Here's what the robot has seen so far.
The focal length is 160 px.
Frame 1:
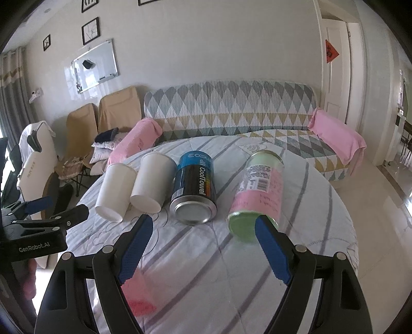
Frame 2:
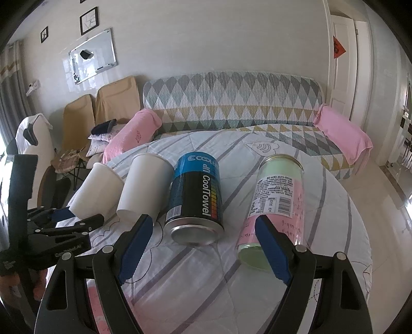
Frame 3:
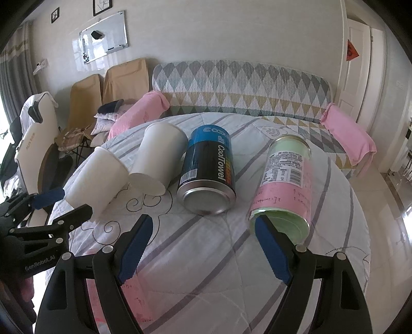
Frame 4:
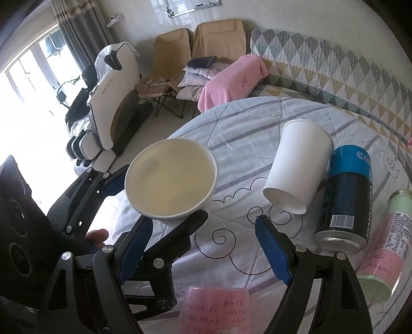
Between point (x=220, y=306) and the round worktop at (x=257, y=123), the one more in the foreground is point (x=220, y=306).
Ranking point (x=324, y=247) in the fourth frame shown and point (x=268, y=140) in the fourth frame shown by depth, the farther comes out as point (x=268, y=140) in the fourth frame shown.
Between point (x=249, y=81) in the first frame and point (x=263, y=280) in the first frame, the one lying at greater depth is point (x=249, y=81) in the first frame.
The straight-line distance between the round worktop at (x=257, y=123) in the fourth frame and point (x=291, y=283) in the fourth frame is 9 in.
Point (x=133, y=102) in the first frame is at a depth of 48 in.
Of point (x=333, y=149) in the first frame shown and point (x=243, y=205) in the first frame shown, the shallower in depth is point (x=243, y=205) in the first frame shown.
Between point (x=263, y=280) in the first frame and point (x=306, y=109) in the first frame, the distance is 58 in.
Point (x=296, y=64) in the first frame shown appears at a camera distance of 41 in.
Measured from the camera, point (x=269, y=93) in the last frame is 34 in away.
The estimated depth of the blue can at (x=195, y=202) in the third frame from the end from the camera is 6 in.
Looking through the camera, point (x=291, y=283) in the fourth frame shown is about 2 in away.
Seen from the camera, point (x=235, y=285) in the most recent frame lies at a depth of 5 in.
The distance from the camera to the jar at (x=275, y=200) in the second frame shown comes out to 5 in.
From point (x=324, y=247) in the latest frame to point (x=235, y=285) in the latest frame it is 4 in.
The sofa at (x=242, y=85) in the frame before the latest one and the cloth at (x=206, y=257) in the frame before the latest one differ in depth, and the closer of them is the cloth.
